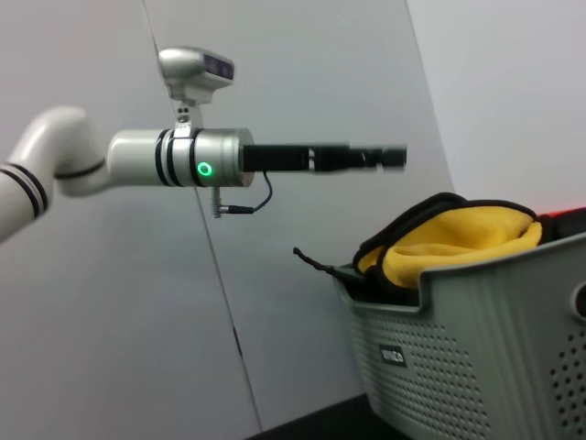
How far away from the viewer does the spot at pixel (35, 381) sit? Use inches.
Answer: The spot at pixel (35, 381) sits about 26.7 in away.
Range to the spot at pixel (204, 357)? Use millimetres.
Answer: Close to 747 mm.
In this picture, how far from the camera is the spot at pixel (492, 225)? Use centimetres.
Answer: Close to 53.4 cm.
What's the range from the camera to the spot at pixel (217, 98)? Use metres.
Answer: Maybe 0.766 m.
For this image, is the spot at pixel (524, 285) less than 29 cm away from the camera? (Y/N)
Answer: N
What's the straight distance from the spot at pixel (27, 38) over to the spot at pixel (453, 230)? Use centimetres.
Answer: approx 56.2 cm
